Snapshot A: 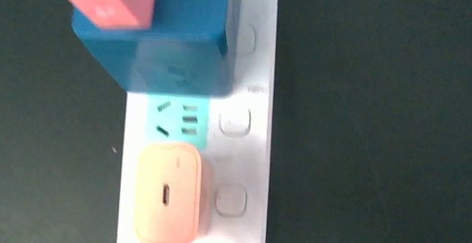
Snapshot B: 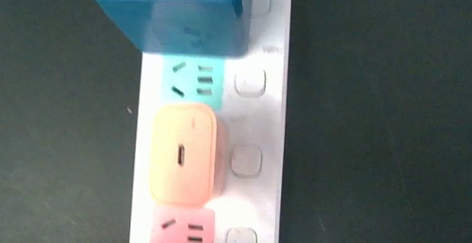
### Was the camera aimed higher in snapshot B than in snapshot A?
no

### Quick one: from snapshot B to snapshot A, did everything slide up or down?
down

